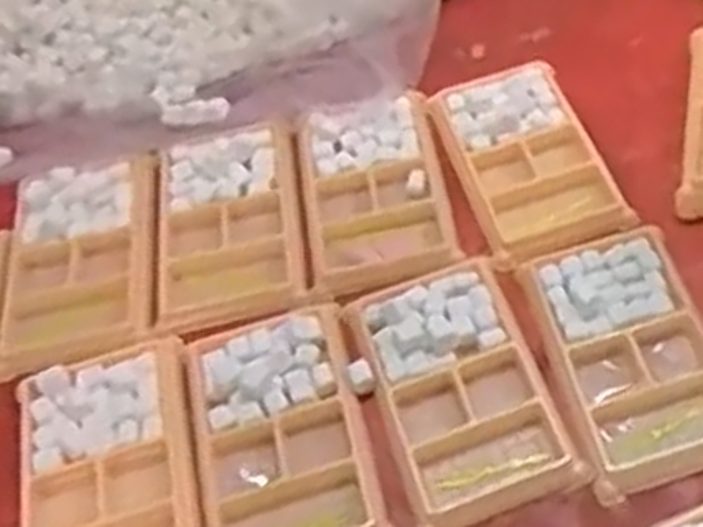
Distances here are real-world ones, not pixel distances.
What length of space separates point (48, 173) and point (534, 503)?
14.20 inches

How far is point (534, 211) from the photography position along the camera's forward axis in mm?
593

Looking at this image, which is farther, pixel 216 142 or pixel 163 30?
pixel 163 30

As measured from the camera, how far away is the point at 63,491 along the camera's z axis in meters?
0.55

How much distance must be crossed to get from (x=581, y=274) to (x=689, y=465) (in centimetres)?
11.6

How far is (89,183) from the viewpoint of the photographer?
2.209ft

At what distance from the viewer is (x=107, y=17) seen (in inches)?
30.21

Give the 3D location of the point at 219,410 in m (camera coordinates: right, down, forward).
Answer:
(-0.061, 0.070, 0.553)

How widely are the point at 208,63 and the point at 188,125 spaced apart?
0.05m

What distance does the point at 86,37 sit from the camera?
74.5 centimetres

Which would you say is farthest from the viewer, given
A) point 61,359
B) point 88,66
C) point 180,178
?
point 88,66

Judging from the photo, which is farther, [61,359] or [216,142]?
[216,142]

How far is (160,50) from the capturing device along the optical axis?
717mm

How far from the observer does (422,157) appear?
0.64 metres

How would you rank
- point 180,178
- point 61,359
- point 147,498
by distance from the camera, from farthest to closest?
point 180,178 → point 61,359 → point 147,498

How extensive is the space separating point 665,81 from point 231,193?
10.49 inches

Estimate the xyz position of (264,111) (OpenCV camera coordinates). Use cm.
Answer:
(-5.2, -9.3, 68.0)

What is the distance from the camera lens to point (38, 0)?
755 millimetres

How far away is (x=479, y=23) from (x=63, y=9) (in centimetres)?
27.8

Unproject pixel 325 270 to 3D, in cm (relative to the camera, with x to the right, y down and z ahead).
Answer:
(-1.3, 0.3, 59.8)

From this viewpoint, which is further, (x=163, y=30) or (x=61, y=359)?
(x=163, y=30)

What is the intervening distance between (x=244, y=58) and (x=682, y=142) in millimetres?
282

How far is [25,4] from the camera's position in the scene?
2.465 feet
